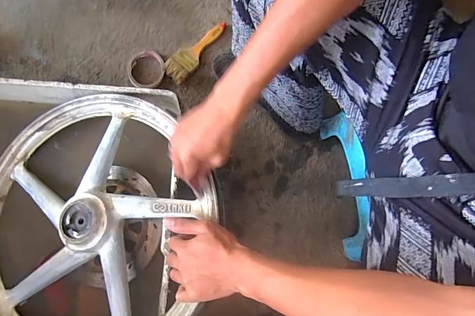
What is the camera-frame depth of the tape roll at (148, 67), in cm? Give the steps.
Opposite edges: (147, 50), (147, 88)
Actual size across the view ≈ 8.6 cm
Size in the image = 88 − 50 = 38 px
Focal length ≈ 340 px
Distance = focal length × actual size / size in the image = 340 × 8.6 / 38 = 76.9 cm
